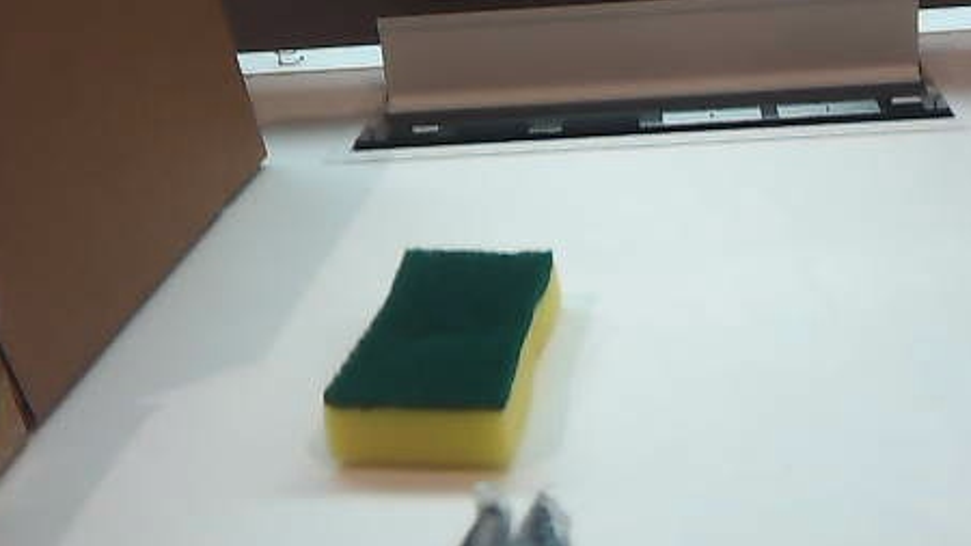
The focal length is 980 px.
[request] Would a 22 centimeters advance of the TCP along its approach vector fall short of the brown cardboard box @ 87,134?
[reply] Yes
[request] Would a 40 centimeters advance of the TCP along its approach vector fall short of the sponge @ 432,389?
[reply] No
[request] Relative to where the hand is now, is the sponge @ 432,389 left or right? Use a full sentence.
[reply] To bring the tool in line with the sponge @ 432,389, nudge it left.
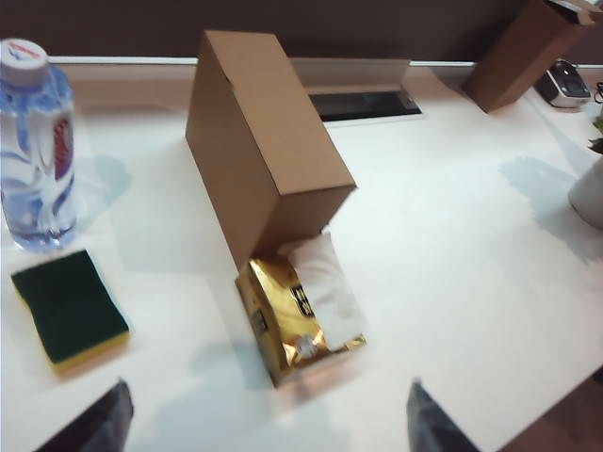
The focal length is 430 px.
[request] Would a 20 centimeters advance of the TCP along its approach vector fall short of the brown box @ 277,178?
[reply] Yes
[request] Would a 44 centimeters advance of the TCP along its approach vector fall short of the sponge @ 78,320?
[reply] No
[request] Relative to where the hand is now, is the sponge @ 78,320 left or right? Use a full sentence.
[reply] To bring the tool in line with the sponge @ 78,320, nudge it left.
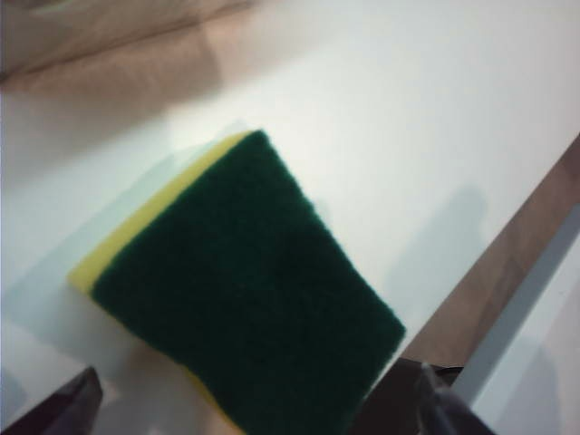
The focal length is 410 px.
[request] Would a 6 centimeters advance of the TCP along its approach vector fall short of the sponge @ 227,272?
[reply] No
[request] Relative to where the hand is now, is the sponge @ 227,272 left or right? Use a full sentence.
[reply] To bring the tool in line with the sponge @ 227,272, nudge it left.
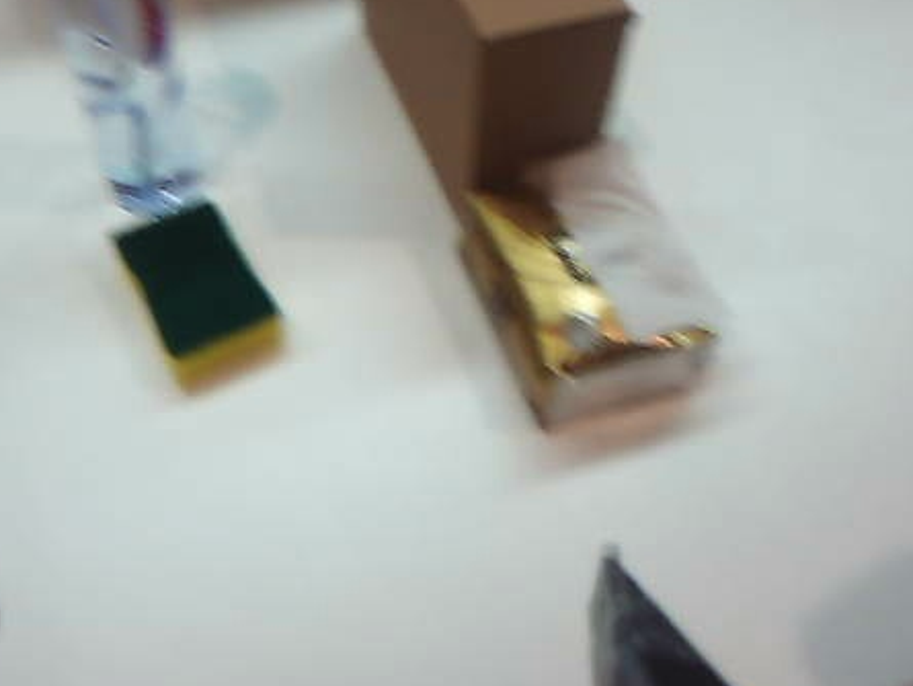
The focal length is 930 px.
[request] Would a 20 centimeters advance of the TCP along its approach vector fall short of the brown box @ 495,21?
[reply] Yes
[request] Relative to where the hand is now, is the brown box @ 495,21 left or right? Use a full sentence.
[reply] To bring the tool in line with the brown box @ 495,21, nudge it right.
